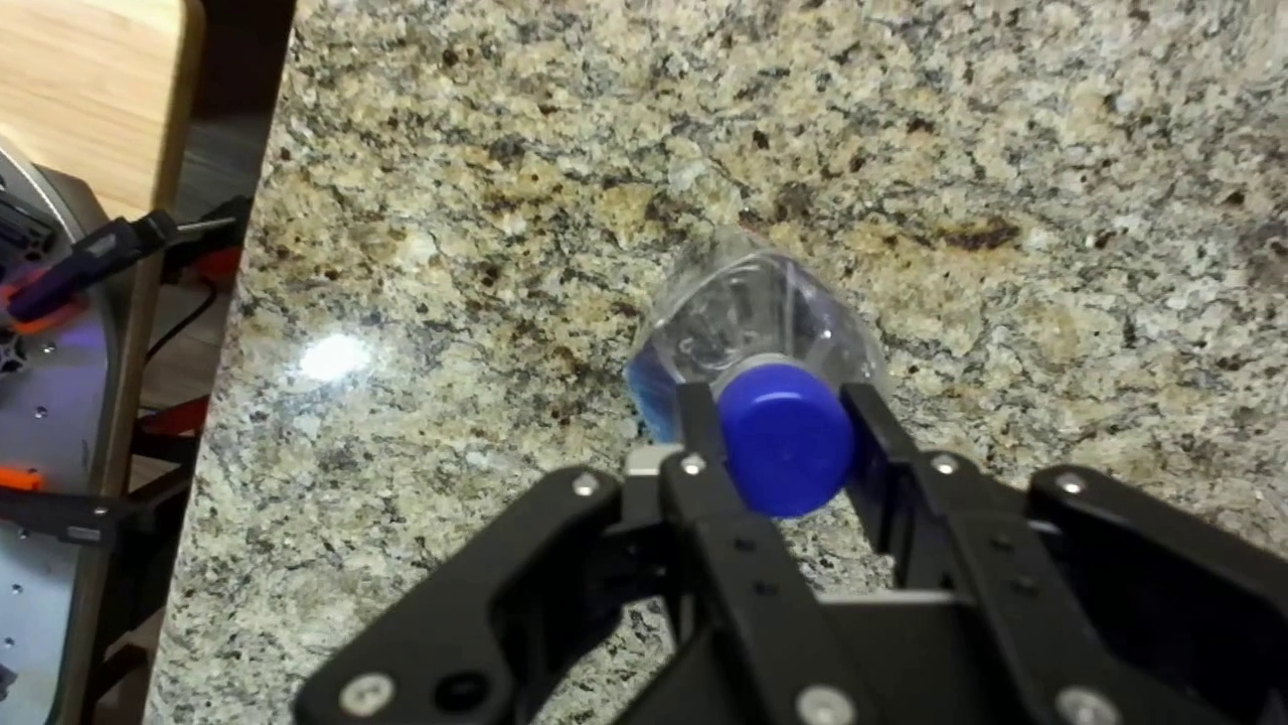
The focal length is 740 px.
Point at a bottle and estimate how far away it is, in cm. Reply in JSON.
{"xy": [749, 330], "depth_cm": 19.3}
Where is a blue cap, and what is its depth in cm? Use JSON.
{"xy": [785, 421], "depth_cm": 15.3}
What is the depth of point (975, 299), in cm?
32.1
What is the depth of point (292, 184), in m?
0.33
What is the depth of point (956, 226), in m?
0.31
